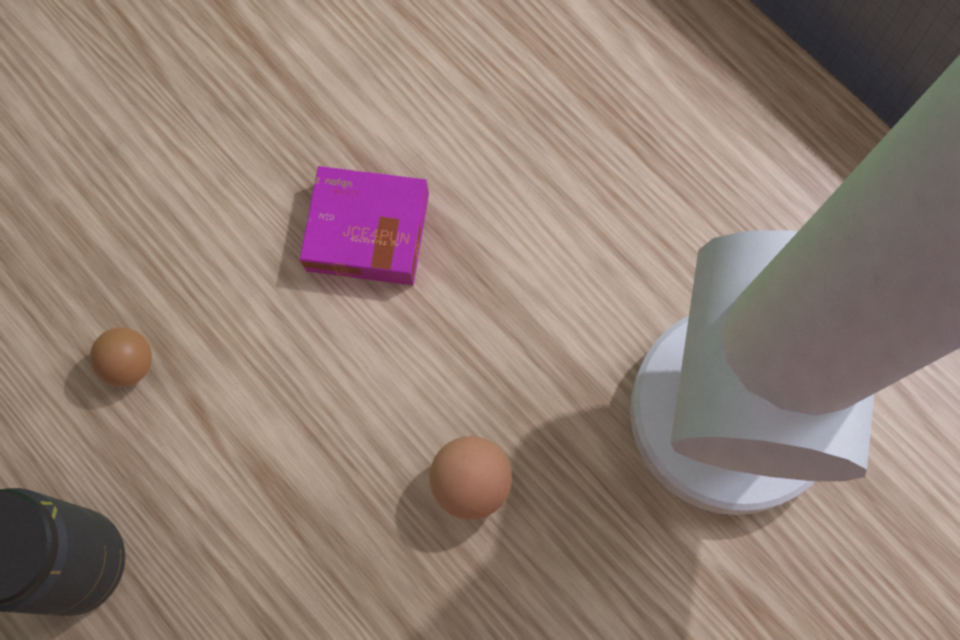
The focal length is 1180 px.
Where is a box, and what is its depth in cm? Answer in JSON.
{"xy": [365, 225], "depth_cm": 85.6}
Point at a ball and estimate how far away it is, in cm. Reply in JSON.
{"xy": [120, 357], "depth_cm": 82.4}
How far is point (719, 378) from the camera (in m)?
0.640
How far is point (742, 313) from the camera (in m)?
0.605
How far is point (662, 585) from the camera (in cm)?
81.0
